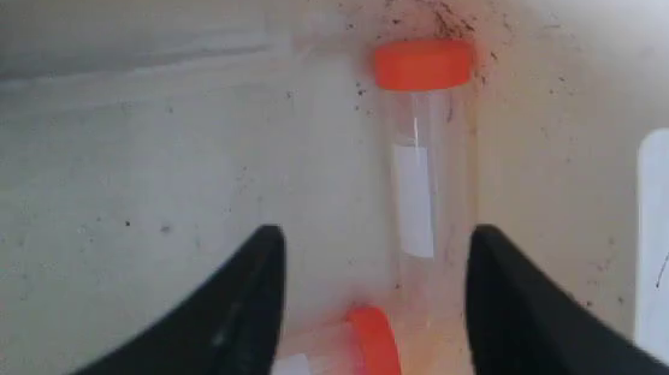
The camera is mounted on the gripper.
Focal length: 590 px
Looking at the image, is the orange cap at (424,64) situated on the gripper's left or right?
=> Right, that's it.
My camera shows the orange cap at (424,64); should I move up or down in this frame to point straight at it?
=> Direction: up.
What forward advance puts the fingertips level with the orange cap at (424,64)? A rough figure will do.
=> 9 cm along the approach axis.
